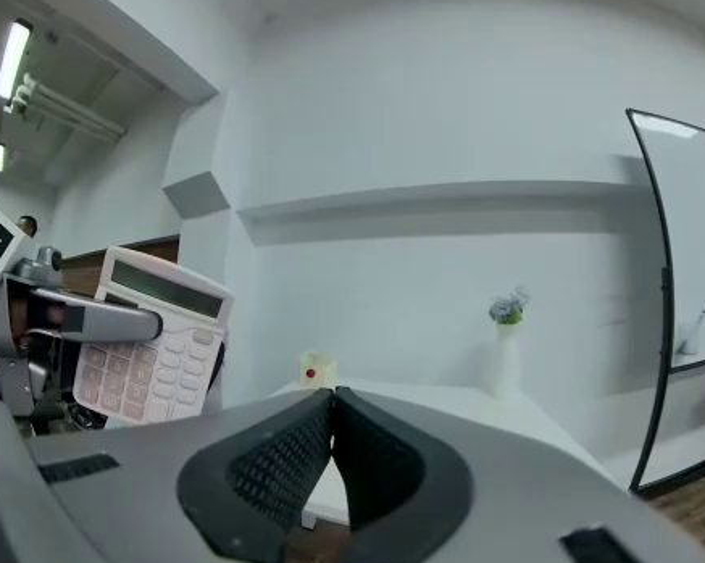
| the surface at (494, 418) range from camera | 593mm |
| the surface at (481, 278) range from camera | 928mm |
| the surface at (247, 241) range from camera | 1198mm |
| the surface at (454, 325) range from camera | 939mm |
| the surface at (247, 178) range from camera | 1083mm |
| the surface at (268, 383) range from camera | 1135mm |
